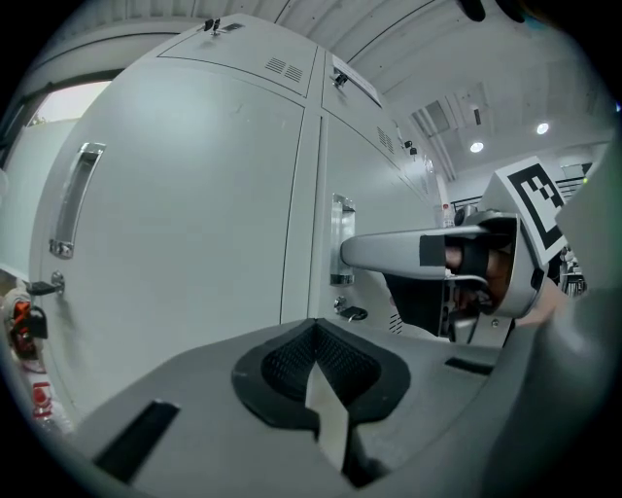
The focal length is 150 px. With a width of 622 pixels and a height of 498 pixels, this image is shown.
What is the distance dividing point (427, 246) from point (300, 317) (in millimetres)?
129

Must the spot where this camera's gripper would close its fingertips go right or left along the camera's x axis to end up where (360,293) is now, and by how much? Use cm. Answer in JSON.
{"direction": "right", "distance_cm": 5.8}

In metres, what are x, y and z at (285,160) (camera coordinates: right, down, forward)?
(-0.030, -0.099, 0.149)

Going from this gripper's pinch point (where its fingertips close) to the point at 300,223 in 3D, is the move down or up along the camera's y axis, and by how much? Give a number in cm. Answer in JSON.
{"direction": "up", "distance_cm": 8.0}

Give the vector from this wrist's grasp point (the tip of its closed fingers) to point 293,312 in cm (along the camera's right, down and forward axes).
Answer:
(-2.7, 1.2, 2.9)

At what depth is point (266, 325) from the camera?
0.125 m

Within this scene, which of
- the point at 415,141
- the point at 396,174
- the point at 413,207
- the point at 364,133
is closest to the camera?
the point at 364,133

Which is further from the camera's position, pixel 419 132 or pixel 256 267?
pixel 419 132

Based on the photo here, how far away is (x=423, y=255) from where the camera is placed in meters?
0.079

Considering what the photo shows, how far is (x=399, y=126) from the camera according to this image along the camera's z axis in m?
0.427

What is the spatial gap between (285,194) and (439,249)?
140 millimetres

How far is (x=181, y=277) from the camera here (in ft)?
0.298

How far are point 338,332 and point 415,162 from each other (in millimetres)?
645

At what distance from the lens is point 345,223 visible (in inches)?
7.32

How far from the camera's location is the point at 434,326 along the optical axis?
104 mm

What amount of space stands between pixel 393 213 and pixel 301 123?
0.748 feet

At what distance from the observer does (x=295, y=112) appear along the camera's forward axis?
6.42 inches

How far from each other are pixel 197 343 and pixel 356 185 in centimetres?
26.7

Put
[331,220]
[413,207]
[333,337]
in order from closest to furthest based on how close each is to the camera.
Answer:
[333,337] < [331,220] < [413,207]

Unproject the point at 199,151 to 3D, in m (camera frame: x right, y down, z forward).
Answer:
(-0.102, -0.089, 0.101)

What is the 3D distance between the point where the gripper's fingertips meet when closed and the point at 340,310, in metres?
0.063

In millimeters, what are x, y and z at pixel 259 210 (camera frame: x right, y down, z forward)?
(-49, -35, 130)

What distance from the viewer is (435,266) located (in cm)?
7.5

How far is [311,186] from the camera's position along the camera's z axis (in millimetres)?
165

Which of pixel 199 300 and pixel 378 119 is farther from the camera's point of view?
pixel 378 119

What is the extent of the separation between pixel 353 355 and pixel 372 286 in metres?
0.155
